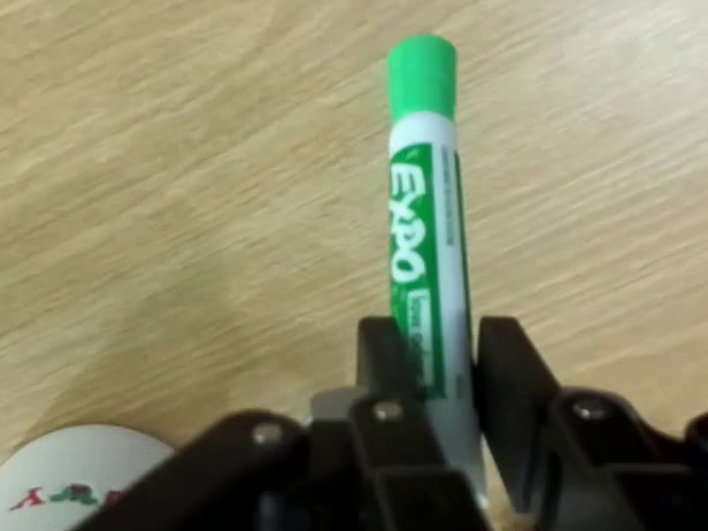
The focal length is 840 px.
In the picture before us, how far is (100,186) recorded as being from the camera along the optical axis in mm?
304

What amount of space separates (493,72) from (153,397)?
6.97 inches

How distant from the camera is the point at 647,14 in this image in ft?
1.031

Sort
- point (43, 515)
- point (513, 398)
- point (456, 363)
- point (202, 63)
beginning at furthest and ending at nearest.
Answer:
point (202, 63), point (43, 515), point (456, 363), point (513, 398)

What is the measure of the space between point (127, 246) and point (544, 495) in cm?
21.7

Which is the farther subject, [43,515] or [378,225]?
[378,225]

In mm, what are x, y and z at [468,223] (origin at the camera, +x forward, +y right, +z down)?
(324, 43, -16)

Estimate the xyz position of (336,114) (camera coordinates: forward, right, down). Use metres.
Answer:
(0.309, -0.007, -0.055)

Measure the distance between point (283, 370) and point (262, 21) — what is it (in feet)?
0.430

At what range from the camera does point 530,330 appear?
13.24 inches

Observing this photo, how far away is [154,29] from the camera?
0.295 meters

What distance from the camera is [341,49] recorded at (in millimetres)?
304

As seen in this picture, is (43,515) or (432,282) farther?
(43,515)

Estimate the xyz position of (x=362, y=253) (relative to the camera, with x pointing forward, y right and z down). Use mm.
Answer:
(322, 3, -5)

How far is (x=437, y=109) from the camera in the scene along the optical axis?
0.202 m

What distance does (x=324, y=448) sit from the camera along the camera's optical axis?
125mm

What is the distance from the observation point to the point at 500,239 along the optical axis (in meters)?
0.327

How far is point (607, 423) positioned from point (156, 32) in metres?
0.226

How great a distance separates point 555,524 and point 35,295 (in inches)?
9.37

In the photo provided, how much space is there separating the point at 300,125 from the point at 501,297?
0.334ft

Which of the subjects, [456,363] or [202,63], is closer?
[456,363]

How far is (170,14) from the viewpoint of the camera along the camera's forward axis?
295 mm

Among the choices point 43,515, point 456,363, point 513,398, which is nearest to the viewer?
point 513,398
